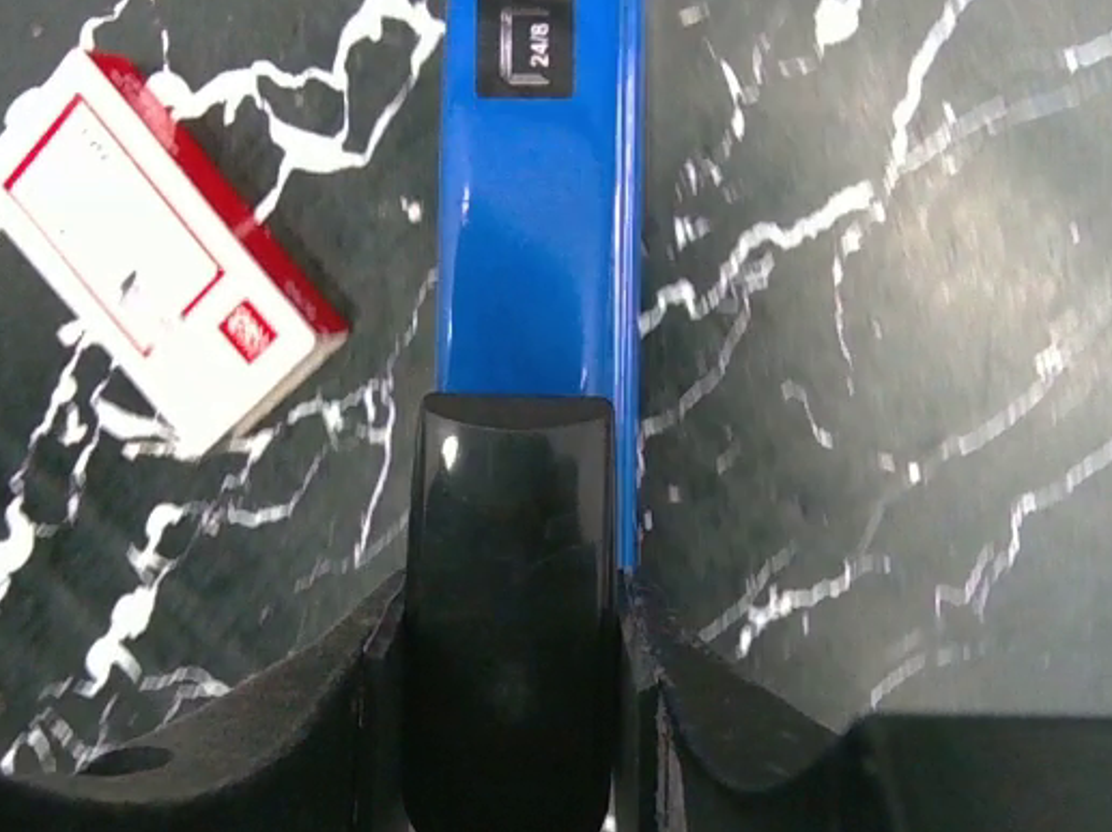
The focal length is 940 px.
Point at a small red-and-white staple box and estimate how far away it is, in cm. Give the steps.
Position in the image: (97, 185)
Opposite edges: (30, 106), (276, 405)
Size in pixels = sqrt((276 - 30)**2 + (405 - 106)**2) = 387 px
Physical size ~ 7.1 cm
Depth = focal length * physical size / size in pixels = 940 * 7.1 / 387 = 17.2 cm
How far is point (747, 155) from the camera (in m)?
0.163
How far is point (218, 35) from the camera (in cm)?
17.6
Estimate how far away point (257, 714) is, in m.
0.087
